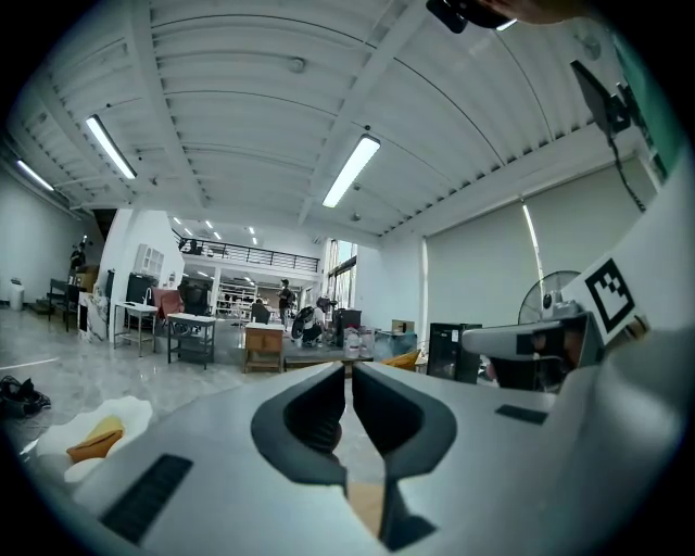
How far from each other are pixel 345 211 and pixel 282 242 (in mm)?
3793

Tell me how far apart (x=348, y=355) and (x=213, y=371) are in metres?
2.465

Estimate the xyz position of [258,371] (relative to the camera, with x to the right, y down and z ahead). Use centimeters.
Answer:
(-149.3, 160.5, 237.5)

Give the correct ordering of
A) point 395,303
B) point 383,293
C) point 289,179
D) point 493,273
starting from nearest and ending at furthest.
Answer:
point 493,273
point 289,179
point 395,303
point 383,293

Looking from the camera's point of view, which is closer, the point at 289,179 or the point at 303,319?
the point at 289,179

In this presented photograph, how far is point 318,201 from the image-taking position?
9.011ft

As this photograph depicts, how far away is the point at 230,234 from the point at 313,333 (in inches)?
187.59

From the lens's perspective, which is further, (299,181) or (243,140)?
(299,181)

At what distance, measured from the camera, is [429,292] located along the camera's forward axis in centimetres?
279.1

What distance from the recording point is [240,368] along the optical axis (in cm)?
233.9

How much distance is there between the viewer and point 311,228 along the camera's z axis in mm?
3331

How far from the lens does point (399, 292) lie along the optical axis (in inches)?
128.85

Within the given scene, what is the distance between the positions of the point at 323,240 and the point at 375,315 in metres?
3.918

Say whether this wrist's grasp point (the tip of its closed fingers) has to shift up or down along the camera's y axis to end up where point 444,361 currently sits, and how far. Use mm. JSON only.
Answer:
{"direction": "down", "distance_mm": 774}

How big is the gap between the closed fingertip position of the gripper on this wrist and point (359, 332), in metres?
3.645

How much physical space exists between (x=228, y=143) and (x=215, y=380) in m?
3.201

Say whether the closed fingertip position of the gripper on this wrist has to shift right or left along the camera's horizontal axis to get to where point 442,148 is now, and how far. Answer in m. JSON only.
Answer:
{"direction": "right", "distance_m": 1.099}

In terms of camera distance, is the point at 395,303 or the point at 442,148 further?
the point at 395,303

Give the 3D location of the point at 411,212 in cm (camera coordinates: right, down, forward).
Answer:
(120.5, -123.5, 284.1)

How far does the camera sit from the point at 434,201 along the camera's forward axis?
242.6 cm

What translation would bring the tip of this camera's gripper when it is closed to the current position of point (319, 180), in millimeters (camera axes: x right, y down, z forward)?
(-392, -1442, 2014)

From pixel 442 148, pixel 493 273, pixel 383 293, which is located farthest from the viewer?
pixel 383 293

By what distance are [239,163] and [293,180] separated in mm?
845

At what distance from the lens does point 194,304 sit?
259.3 centimetres

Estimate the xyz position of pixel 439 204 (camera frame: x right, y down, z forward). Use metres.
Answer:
(1.559, -1.238, 2.418)

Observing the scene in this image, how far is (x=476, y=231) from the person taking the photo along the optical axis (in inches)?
82.24

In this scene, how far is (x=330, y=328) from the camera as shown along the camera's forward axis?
4438 millimetres
